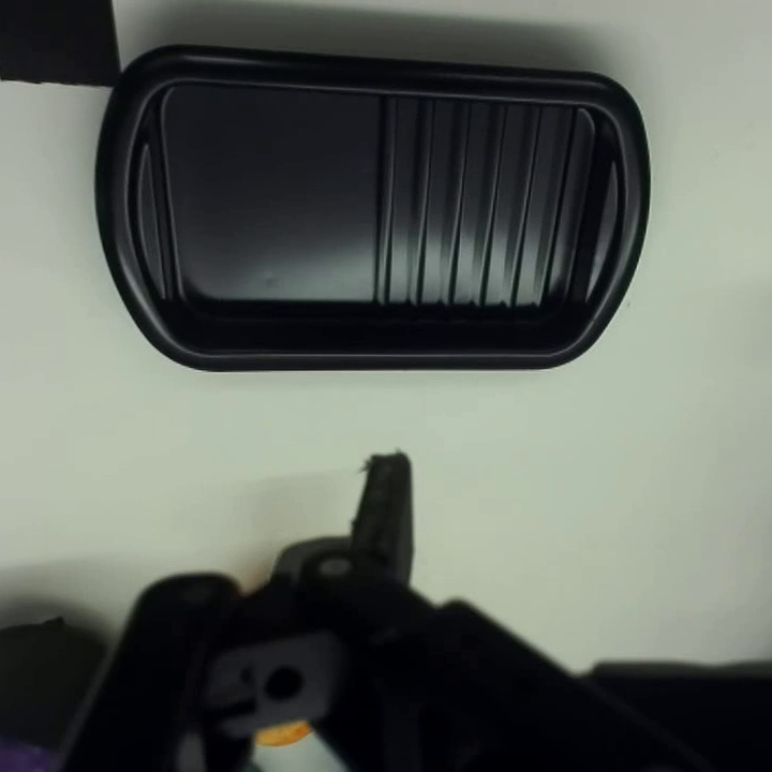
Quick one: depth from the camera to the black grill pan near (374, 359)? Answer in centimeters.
41.2 centimeters

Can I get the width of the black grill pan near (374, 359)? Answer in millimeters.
151 millimeters

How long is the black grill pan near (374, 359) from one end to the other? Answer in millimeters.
262 millimeters

